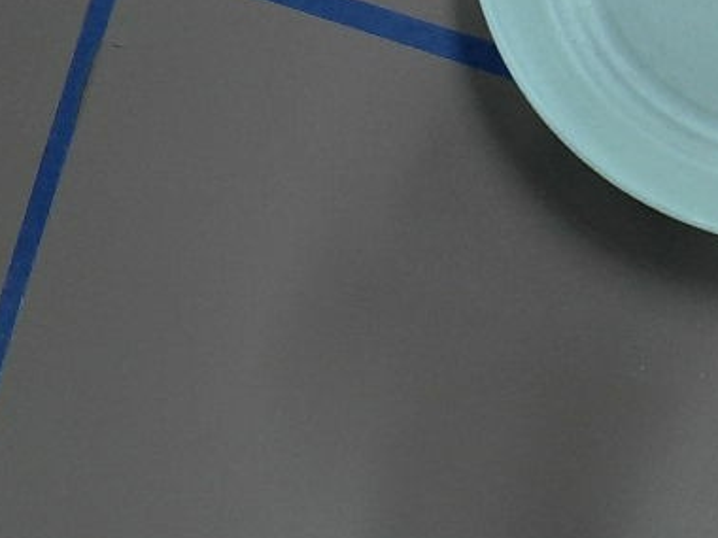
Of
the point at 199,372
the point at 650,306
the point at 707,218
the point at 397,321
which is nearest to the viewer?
the point at 707,218

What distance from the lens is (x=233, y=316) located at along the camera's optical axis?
0.340 meters

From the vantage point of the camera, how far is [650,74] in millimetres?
288

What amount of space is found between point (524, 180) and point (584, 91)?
3.9 centimetres

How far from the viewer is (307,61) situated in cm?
33.1

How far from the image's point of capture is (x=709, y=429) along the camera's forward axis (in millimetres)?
292

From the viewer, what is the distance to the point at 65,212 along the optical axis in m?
0.358

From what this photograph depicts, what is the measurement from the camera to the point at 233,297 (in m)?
0.339

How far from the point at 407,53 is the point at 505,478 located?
0.521 ft

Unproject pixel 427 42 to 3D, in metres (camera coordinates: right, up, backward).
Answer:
(0.025, 0.081, -0.318)

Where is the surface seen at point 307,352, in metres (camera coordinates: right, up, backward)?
(-0.019, -0.032, -0.332)

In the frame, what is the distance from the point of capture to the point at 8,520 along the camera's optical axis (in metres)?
0.366

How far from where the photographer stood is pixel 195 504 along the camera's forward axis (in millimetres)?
344

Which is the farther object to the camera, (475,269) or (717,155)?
(475,269)

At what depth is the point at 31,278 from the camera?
36.2cm

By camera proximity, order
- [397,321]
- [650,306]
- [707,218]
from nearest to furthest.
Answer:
[707,218] < [650,306] < [397,321]

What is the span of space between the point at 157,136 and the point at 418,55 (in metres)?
0.105

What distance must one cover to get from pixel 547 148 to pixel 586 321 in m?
0.063

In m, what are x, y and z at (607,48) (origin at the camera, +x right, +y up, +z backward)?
(0.083, 0.074, -0.289)

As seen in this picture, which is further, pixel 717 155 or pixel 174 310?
pixel 174 310

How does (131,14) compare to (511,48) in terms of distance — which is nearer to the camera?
(511,48)

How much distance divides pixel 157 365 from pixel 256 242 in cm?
6.3

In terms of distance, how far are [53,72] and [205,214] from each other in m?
0.083
